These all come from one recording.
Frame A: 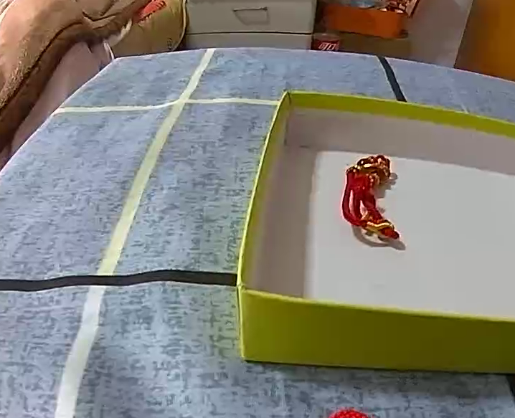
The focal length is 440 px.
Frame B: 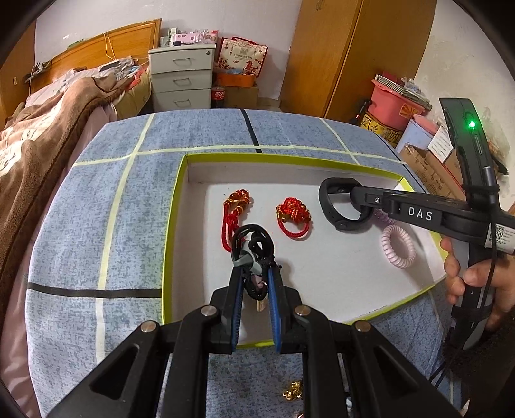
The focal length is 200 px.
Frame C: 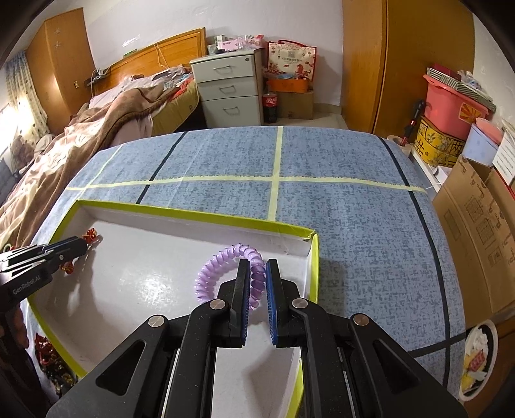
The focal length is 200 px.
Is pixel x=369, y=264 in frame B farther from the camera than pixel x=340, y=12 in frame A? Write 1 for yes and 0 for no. 0
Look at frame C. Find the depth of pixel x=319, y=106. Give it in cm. 141.0
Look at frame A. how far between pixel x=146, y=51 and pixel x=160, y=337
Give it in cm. 107.0
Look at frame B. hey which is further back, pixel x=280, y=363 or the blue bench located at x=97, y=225 blue bench located at x=97, y=225
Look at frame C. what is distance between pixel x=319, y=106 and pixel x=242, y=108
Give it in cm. 70.9
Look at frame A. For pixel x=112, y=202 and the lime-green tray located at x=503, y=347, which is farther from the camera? pixel x=112, y=202
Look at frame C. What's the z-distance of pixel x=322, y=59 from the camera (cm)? 110.7
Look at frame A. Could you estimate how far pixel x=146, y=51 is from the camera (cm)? 107.6
